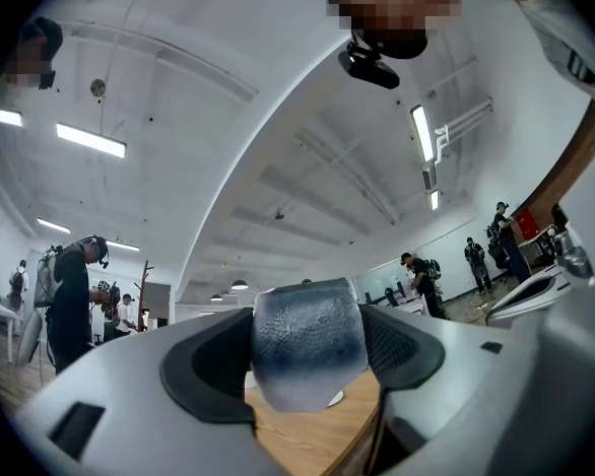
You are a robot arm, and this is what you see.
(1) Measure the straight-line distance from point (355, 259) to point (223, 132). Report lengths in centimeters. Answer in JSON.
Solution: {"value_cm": 611.3}
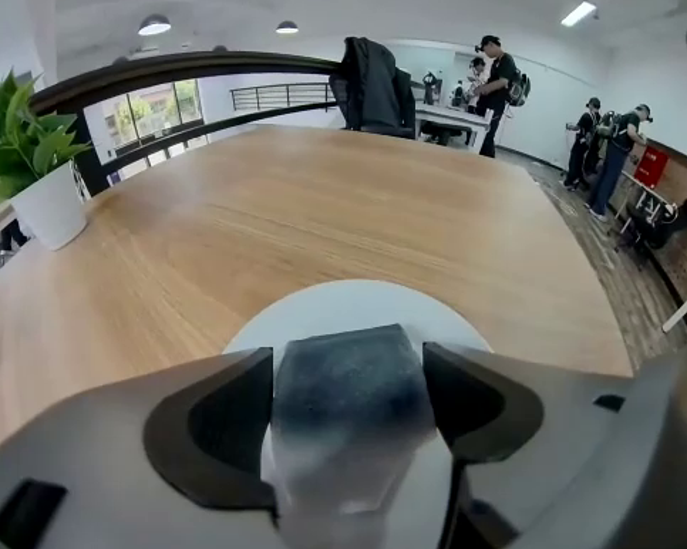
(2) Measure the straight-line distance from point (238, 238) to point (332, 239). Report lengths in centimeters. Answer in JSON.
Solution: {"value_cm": 8.8}
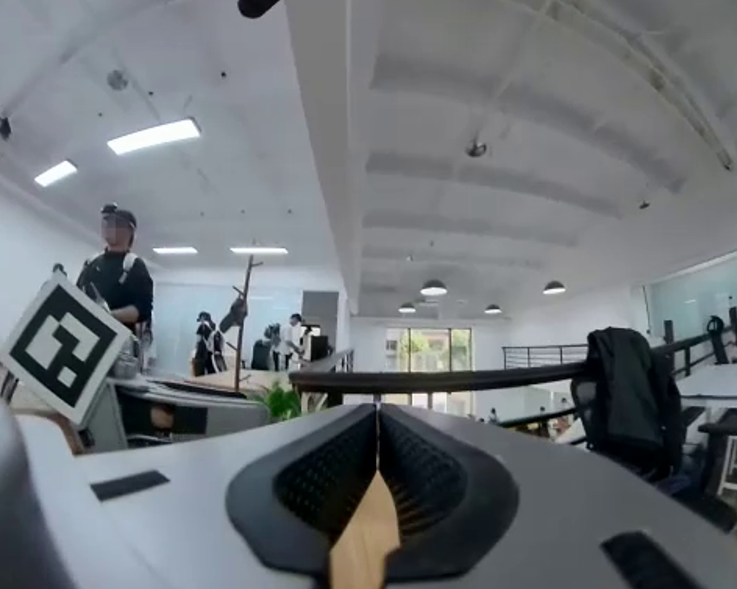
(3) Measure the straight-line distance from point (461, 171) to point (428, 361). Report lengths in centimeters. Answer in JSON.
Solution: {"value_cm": 524.2}
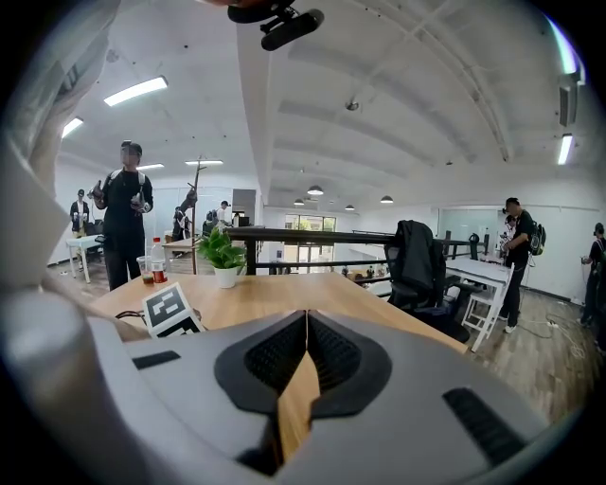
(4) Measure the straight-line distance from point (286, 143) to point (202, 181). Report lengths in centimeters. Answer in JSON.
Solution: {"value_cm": 333.0}
